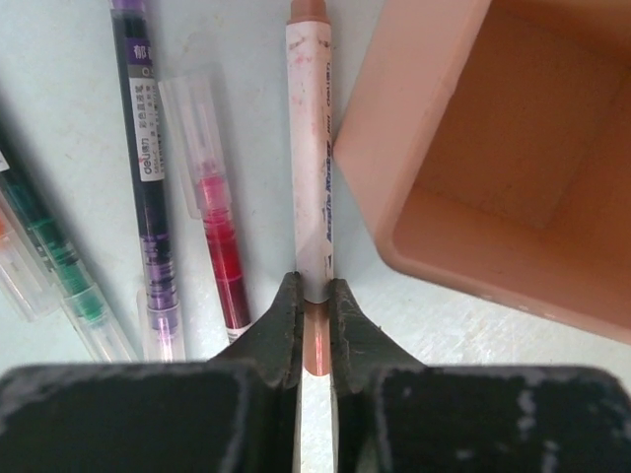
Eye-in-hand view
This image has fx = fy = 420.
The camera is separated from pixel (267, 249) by 14.8 centimeters.
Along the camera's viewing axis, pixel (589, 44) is 12.6 centimeters out.
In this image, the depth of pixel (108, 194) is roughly 13.9 centimeters.
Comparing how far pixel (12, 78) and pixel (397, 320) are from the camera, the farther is pixel (397, 320).
